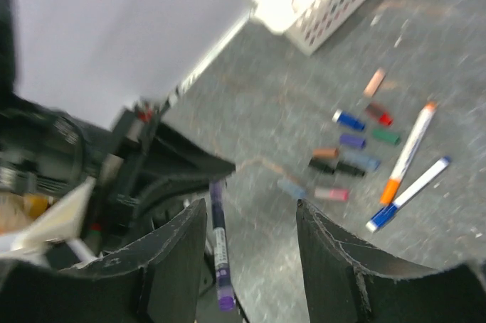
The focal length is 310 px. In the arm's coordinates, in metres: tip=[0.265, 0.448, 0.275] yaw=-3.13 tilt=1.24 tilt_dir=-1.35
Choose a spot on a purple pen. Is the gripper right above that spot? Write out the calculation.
Purple pen: pixel (225, 294)
Going straight down, the gripper lands at: (363, 239)
Offset right in the picture ~ -0.041 m
Offset up in the picture ~ -0.046 m
Picture right, in the arm's axes = (cos(yaw), sin(yaw)) = (cos(-3.13), sin(-3.13)) = (-1.000, -0.012)
Picture up, in the arm's axes = (-sin(yaw), cos(yaw)) = (0.012, -1.000)
Move = offset right * picture right + offset up * picture up = -0.041 * (-1.000, -0.012) + (-0.046) * (0.012, -1.000) = (0.040, 0.046) m
New position = tip + move = (0.265, 0.448) + (0.040, 0.046) = (0.305, 0.494) m
Length of the move = sqrt(0.040**2 + 0.046**2) = 0.061 m
Lined up (within 0.02 m)? 0.061 >= 0.02, so no
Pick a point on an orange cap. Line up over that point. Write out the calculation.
Orange cap: pixel (388, 193)
Going straight down, the gripper lands at: (363, 239)
Offset right in the picture ~ 0.035 m
Offset up in the picture ~ 0.050 m
Picture right, in the arm's axes = (cos(yaw), sin(yaw)) = (cos(-3.13), sin(-3.13)) = (-1.000, -0.012)
Picture up, in the arm's axes = (-sin(yaw), cos(yaw)) = (0.012, -1.000)
Move = offset right * picture right + offset up * picture up = 0.035 * (-1.000, -0.012) + 0.050 * (0.012, -1.000) = (-0.034, -0.050) m
New position = tip + move = (0.265, 0.448) + (-0.034, -0.050) = (0.231, 0.398) m
Length of the move = sqrt((-0.034)**2 + (-0.050)**2) = 0.060 m
Lined up already (within 0.02 m)? 0.060 >= 0.02, so no
